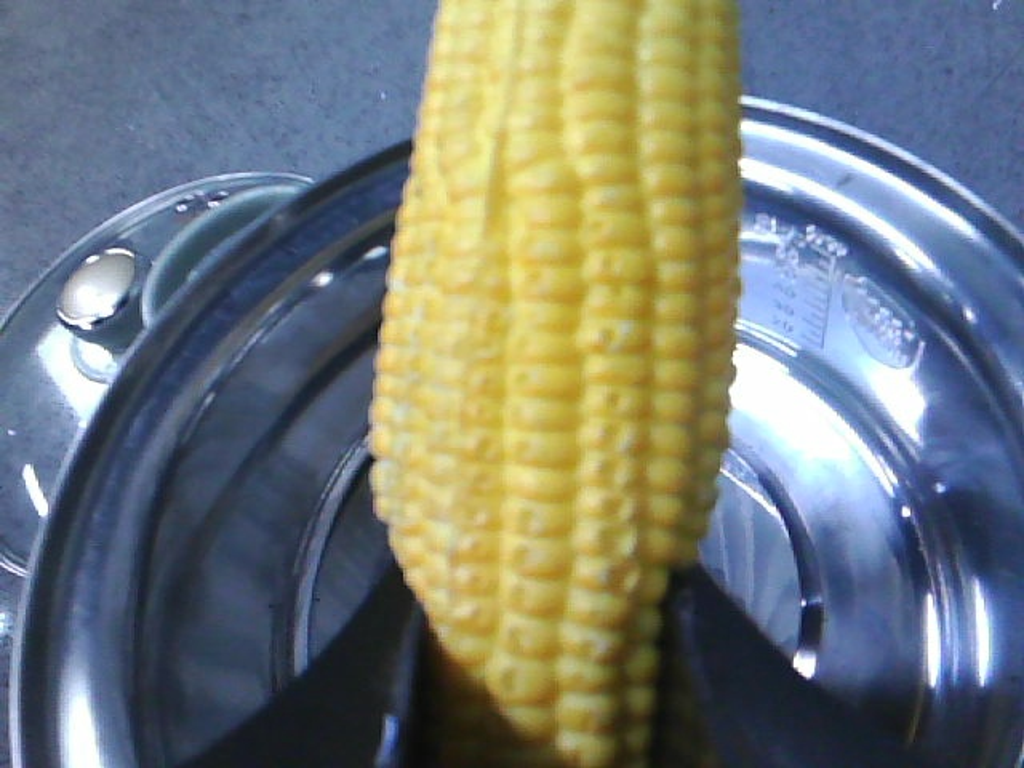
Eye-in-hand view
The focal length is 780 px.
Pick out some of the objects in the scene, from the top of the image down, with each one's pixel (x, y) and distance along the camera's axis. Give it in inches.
metal pot lid: [64, 341]; 16.2 in
metal pot lid: [208, 533]; 8.7 in

